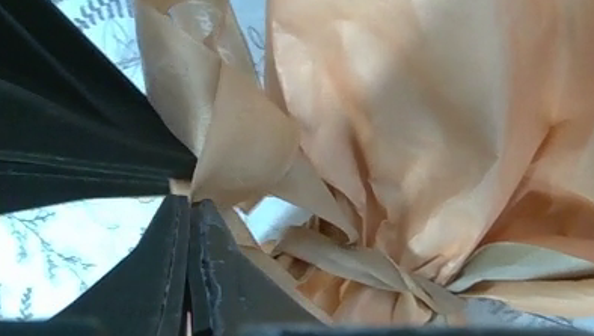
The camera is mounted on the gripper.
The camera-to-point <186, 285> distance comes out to 94 millimetres.
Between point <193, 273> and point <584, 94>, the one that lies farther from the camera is point <584, 94>.
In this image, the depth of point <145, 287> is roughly 90 millimetres.
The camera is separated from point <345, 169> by 186 millimetres.
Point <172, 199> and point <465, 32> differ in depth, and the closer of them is point <172, 199>.
